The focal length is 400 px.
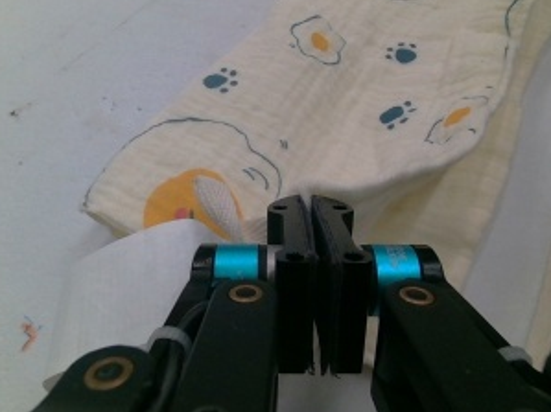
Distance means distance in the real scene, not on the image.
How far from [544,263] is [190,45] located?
8.35 inches

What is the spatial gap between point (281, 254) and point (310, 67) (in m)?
0.137

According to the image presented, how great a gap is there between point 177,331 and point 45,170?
0.510 feet

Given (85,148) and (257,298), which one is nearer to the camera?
(257,298)

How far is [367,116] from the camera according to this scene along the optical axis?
0.587ft

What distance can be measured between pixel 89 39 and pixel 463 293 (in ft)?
0.857

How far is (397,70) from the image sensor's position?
7.69 inches

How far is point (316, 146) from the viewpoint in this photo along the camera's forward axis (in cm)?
17.0

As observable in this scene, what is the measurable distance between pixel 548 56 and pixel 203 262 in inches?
8.26

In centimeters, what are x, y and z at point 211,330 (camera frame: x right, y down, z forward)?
(-1.0, 1.9, 6.2)

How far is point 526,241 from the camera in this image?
0.461 feet

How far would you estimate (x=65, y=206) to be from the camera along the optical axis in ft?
0.564

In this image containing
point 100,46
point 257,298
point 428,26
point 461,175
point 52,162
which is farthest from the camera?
point 100,46

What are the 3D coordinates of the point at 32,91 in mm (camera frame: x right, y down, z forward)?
(-142, -67, 228)

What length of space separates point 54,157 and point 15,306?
0.078 metres

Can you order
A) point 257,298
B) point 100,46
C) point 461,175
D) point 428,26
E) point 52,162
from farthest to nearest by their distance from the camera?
point 100,46
point 428,26
point 52,162
point 461,175
point 257,298

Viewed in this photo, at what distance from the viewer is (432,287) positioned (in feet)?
0.240

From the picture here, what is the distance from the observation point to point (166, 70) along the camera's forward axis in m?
0.226

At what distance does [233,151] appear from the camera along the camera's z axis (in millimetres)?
163

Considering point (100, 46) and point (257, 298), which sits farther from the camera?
point (100, 46)

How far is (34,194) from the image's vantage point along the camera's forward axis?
17.9 centimetres

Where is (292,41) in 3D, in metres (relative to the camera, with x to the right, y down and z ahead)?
(0.008, -0.083, 0.202)

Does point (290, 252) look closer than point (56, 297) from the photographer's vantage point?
Yes
